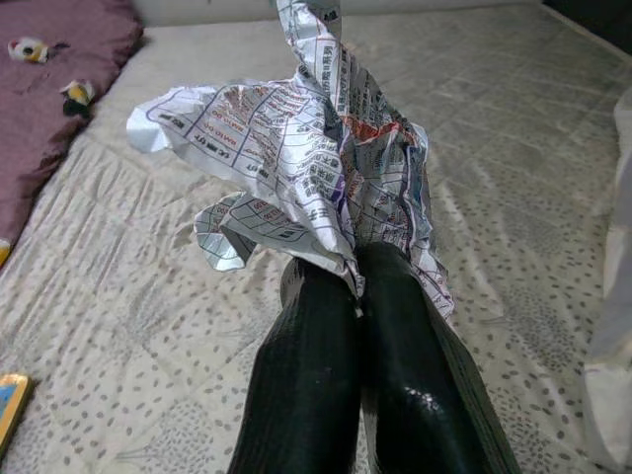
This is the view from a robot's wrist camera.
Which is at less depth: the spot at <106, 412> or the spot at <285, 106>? The spot at <285, 106>, it seems.
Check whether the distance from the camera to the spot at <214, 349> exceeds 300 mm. Yep.
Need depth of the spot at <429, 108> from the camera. The camera is 804 mm from the spot at <429, 108>.
